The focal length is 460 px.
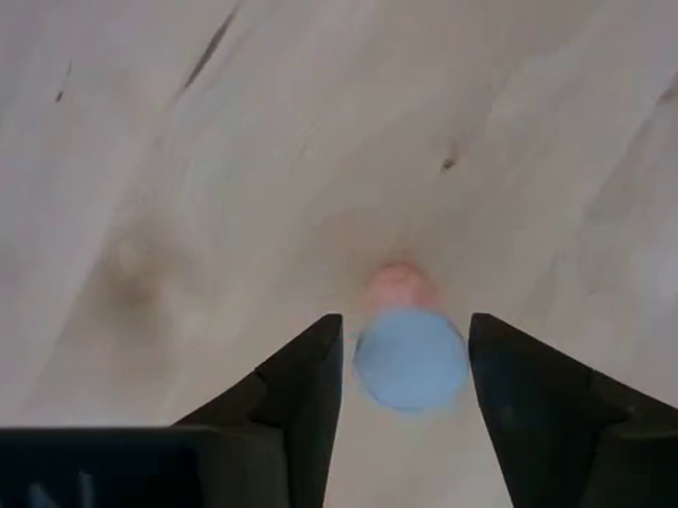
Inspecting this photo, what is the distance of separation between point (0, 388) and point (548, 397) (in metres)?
0.199

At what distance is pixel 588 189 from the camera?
0.501 ft

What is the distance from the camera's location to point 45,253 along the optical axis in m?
0.167

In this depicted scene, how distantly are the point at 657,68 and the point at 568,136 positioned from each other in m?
0.035

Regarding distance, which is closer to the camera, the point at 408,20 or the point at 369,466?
the point at 408,20

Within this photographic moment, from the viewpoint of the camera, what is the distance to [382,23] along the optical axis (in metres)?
0.145

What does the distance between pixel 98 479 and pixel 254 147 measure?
0.429 ft

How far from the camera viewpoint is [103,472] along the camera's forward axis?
0.118ft

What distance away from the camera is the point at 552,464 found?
62 mm

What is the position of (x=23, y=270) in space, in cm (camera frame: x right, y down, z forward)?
(-11.3, 0.6, 16.8)

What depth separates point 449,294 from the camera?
163mm

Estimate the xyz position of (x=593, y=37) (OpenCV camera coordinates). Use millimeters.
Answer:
(82, -70, 142)

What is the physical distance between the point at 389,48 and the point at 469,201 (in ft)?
0.185

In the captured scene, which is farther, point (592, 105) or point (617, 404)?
point (592, 105)

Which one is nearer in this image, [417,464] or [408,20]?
[408,20]

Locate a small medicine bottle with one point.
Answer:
(397, 288)

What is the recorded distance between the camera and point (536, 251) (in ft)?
0.519

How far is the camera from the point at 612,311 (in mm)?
162
